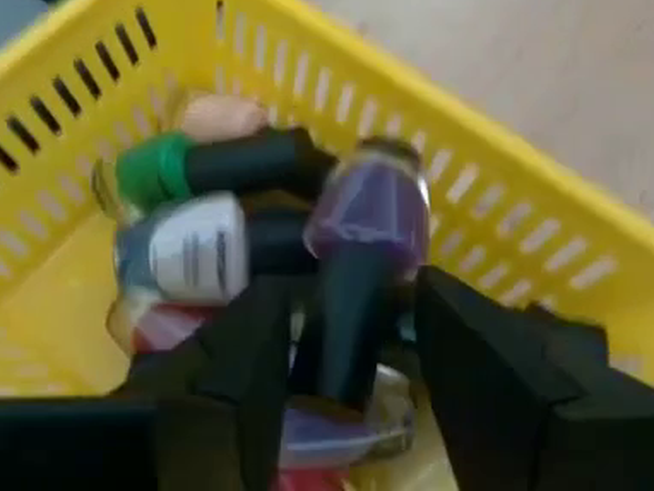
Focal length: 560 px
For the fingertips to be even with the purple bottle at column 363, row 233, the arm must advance 0.011 meters.
